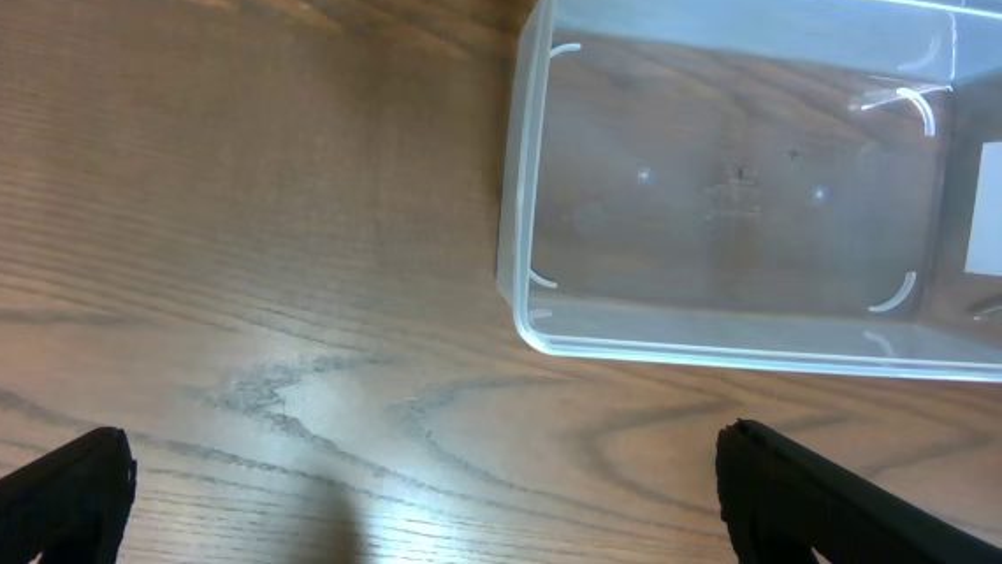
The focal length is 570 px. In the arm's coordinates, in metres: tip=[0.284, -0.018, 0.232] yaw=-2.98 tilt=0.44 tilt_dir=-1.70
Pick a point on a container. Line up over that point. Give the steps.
Container: pixel (753, 194)
Going straight down, the gripper lands at: (386, 289)
Gap right in the image ≈ 0.231 m
Gap up in the image ≈ 0.060 m
Image right, in the arm's axes = (cos(yaw), sin(yaw)) = (cos(-2.98), sin(-2.98)) = (-0.987, -0.161)
Image up, in the arm's axes = (-sin(yaw), cos(yaw)) = (0.161, -0.987)
Move = gap right × image right + gap up × image up = 0.231 × (-0.987, -0.161) + 0.060 × (0.161, -0.987) = (-0.218, -0.096) m
New position = tip + move = (0.284, -0.018) + (-0.218, -0.096) = (0.066, -0.114) m
Distance to move = √((-0.218)² + (-0.096)²) = 0.238 m
Already lined up (within 0.02 m)? 0.238 ≥ 0.02, so no
